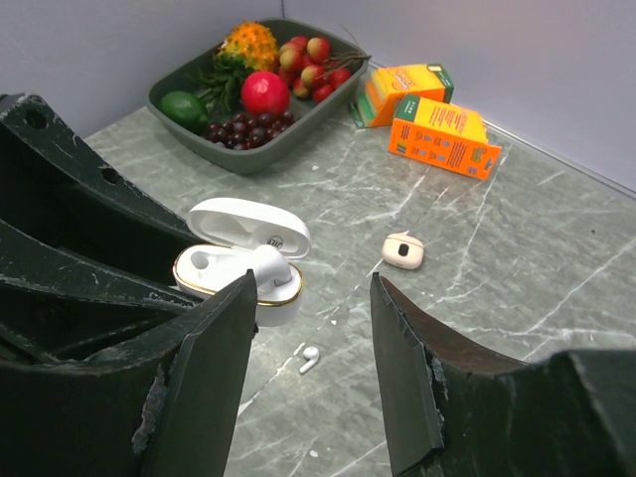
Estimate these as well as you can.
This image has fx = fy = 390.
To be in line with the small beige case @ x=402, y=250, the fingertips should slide 104 millimetres right.
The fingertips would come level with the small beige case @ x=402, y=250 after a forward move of 229 millimetres.
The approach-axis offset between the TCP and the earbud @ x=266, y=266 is 9 millimetres.
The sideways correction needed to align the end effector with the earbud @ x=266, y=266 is 18 millimetres left.
